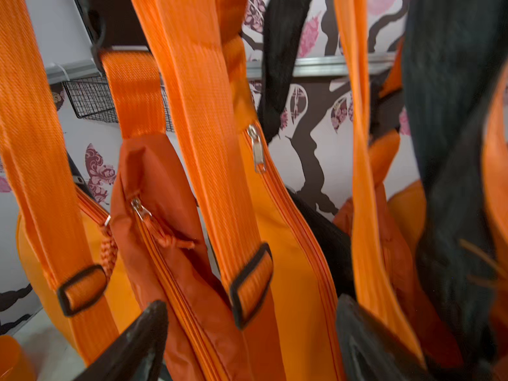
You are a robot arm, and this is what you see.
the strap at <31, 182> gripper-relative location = left 129 mm, then up 33 mm, then forward 50 mm
